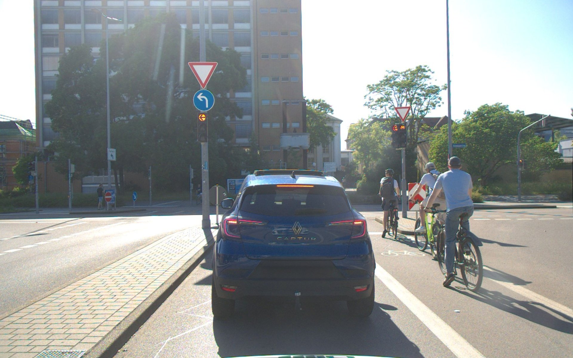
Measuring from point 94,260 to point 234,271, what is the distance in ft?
17.4

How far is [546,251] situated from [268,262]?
7910mm

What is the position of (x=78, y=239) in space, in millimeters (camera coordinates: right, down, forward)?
(-5822, 1645, 13165)

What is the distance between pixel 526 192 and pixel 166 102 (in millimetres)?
36226

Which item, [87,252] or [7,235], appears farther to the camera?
[7,235]

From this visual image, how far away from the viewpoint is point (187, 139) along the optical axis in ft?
173

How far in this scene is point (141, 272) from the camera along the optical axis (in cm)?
721

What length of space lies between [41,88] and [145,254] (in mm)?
79630

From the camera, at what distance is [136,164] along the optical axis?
50.3 metres

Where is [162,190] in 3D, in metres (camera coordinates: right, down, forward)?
(-16.76, 1.80, 62.62)

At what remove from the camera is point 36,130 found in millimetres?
77373

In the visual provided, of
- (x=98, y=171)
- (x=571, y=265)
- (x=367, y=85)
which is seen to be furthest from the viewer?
(x=367, y=85)

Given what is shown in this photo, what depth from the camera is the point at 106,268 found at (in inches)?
296

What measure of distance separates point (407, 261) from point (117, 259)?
5184 millimetres

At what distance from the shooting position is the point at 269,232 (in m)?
4.88

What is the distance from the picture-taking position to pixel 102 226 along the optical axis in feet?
56.8

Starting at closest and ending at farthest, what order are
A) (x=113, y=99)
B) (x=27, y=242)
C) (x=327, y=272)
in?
(x=327, y=272)
(x=27, y=242)
(x=113, y=99)

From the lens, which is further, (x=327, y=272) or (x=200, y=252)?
(x=200, y=252)

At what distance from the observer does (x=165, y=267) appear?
7.71m

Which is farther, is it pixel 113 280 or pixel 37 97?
pixel 37 97

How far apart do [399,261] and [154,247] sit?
193 inches

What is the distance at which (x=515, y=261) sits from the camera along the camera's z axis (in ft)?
29.6

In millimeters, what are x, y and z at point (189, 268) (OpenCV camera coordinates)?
(-1599, 1390, 7618)
